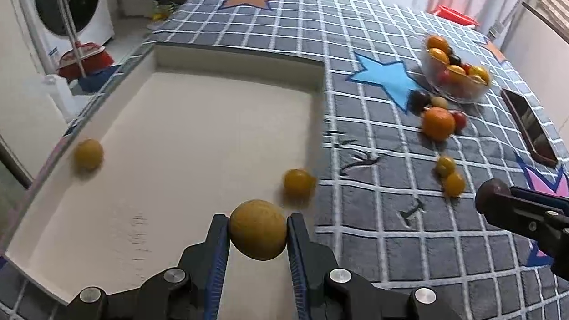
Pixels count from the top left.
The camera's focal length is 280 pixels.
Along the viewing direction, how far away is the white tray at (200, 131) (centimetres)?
26

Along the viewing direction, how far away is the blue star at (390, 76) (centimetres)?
35

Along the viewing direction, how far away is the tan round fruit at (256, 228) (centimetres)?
11

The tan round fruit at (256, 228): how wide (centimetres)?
2

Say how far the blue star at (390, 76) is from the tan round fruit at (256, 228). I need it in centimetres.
33

